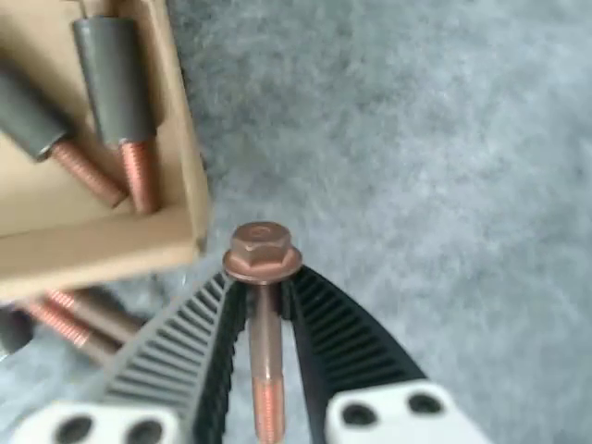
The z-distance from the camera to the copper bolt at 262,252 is 11cm.
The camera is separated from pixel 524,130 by 15cm.
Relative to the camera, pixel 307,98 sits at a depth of 14cm.
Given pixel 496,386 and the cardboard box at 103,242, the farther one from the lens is pixel 496,386.
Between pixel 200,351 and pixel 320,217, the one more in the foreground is pixel 200,351.
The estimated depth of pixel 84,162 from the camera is 14cm.
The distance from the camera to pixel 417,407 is 8cm.
